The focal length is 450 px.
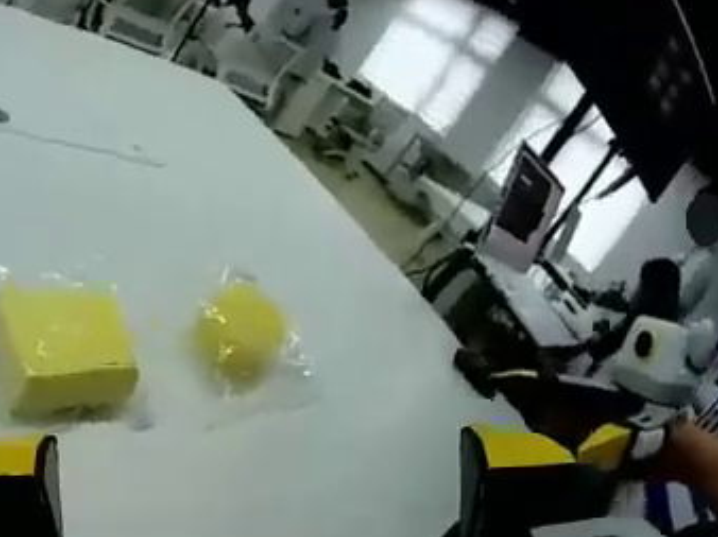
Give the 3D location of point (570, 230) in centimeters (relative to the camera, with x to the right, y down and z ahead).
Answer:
(90.9, -14.1, 176.2)

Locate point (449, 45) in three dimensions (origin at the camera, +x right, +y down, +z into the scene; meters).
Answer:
(1.270, -2.772, 5.181)

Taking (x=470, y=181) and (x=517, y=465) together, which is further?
(x=470, y=181)

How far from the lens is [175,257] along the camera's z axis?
1.435 ft

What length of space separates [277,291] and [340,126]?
4.501 m

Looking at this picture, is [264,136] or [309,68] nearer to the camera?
[264,136]

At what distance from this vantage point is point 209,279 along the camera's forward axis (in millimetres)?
451

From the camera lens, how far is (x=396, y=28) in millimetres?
5491

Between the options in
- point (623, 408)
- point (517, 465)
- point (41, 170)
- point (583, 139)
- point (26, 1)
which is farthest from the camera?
point (583, 139)

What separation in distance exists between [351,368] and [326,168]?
13.686 feet

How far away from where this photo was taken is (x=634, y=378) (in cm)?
32.7

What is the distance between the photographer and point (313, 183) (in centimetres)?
95.4

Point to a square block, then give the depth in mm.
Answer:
(62, 347), 222 mm

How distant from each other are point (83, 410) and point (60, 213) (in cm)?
21.7

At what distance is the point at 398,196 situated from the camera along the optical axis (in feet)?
17.336

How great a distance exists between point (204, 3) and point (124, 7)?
1.237m

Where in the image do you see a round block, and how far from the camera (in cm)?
[245,330], 36.6 cm

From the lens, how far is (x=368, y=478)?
1.253 ft

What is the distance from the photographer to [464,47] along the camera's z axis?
509.6 centimetres
